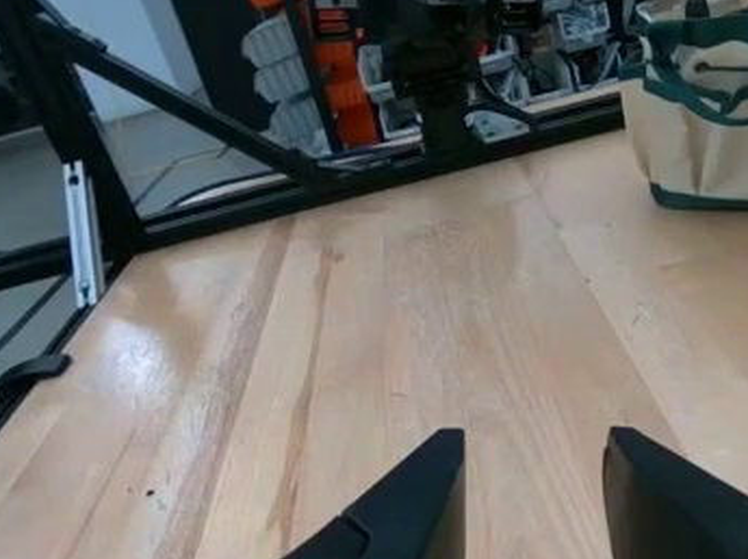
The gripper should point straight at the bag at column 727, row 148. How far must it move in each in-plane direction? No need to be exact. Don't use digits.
Right fifteen centimetres and up one centimetre
